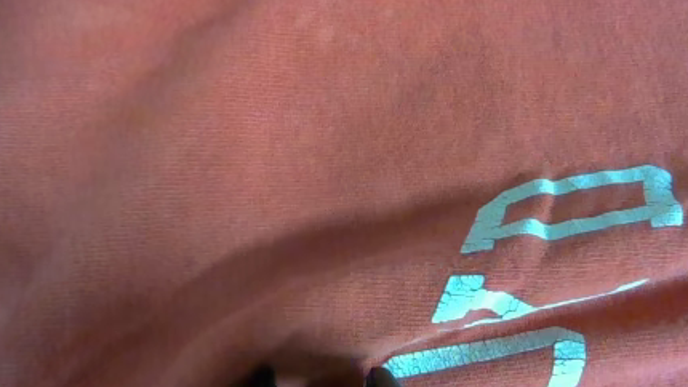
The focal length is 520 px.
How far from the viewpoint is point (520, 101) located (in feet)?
0.385

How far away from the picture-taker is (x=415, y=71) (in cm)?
11.7

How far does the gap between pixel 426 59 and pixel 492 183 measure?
31 mm

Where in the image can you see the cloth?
[133, 163]

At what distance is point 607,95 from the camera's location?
0.388 ft

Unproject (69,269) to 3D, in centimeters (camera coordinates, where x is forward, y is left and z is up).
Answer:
(10.3, 5.6, -1.5)

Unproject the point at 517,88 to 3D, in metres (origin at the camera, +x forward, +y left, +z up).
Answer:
(0.118, -0.038, 0.023)

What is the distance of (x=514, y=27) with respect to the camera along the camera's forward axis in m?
0.118

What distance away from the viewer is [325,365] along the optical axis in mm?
100

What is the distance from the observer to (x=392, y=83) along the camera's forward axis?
0.116 m

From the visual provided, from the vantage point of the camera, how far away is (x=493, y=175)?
11.4 cm

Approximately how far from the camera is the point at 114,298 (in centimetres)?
10.3
